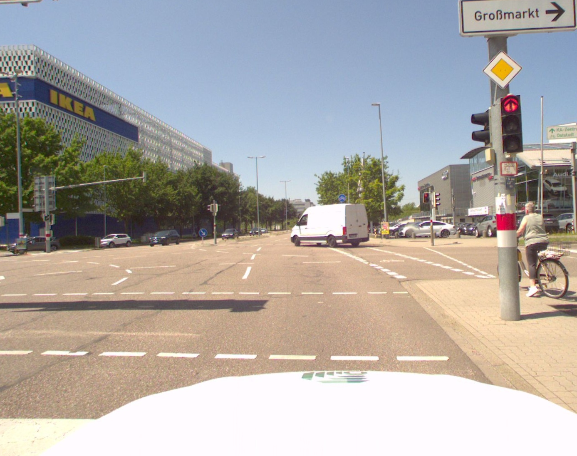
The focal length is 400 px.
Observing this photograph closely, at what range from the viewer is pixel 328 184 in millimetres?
65437

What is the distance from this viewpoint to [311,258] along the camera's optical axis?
1633 cm

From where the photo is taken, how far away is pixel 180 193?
6984cm

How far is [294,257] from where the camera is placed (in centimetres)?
1717

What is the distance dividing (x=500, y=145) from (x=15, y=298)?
174 ft

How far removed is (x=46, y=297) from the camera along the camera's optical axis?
924cm

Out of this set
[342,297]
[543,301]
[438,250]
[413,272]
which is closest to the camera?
[543,301]

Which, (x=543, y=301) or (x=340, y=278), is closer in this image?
(x=543, y=301)

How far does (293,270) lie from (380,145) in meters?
19.7

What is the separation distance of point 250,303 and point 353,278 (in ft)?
11.8

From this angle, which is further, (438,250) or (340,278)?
(438,250)

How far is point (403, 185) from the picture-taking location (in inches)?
1253

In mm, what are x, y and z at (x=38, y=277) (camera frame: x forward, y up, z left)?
(13602, -1522, 7732)

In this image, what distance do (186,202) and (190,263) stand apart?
5397 cm

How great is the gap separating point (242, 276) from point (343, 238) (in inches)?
479

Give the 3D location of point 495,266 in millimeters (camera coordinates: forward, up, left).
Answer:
(11870, -1164, -6418)

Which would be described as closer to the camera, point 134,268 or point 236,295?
point 236,295

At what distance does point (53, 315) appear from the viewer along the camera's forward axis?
23.8 feet

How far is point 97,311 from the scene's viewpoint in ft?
24.3

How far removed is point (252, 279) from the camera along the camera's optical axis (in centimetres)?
1078

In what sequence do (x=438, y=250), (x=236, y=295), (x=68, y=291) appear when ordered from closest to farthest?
(x=236, y=295) < (x=68, y=291) < (x=438, y=250)

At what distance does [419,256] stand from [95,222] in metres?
73.5

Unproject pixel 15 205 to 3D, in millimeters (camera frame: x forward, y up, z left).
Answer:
(46471, 2383, 28781)
